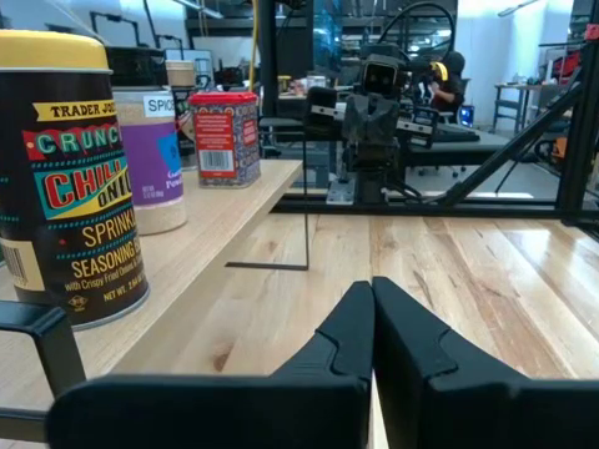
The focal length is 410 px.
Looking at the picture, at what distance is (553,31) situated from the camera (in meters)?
4.007

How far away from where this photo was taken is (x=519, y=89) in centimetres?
414.1

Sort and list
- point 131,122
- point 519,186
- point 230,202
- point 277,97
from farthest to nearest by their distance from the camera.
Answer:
point 277,97
point 519,186
point 230,202
point 131,122

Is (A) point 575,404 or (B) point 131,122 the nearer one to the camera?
(A) point 575,404

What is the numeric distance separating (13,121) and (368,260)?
16.83 inches

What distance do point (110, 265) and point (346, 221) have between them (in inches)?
20.14

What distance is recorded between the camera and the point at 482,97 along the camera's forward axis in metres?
4.487

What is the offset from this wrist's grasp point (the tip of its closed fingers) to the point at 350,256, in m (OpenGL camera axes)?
(0.047, -0.022, -0.423)

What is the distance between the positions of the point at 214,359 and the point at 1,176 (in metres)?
0.240

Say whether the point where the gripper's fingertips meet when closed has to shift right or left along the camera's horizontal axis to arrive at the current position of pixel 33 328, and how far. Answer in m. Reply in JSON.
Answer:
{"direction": "left", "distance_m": 0.104}

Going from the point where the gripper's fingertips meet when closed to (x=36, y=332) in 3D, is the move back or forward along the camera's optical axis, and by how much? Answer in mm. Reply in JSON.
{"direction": "forward", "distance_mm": 26}

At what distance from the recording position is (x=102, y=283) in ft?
0.572

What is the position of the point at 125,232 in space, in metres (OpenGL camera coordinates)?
(-0.074, -0.004, -0.181)

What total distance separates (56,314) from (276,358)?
23.1cm

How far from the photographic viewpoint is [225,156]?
365 millimetres

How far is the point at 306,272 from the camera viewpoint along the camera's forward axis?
0.491 meters

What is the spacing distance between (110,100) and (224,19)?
426.6 cm

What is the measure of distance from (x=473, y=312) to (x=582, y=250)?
0.276m

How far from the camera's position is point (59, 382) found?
0.448 feet

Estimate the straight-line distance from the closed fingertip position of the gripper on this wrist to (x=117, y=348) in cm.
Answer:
11.0

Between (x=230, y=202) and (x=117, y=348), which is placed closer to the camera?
(x=117, y=348)

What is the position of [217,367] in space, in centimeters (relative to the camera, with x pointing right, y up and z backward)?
(-6.7, -11.8, -33.9)

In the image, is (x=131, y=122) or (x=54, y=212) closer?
(x=54, y=212)

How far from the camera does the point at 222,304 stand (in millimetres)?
430

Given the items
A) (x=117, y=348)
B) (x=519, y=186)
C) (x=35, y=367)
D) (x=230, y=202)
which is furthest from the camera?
(x=519, y=186)

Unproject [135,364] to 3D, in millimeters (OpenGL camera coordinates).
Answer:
(-65, -56, -166)

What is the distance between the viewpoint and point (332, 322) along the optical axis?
76mm
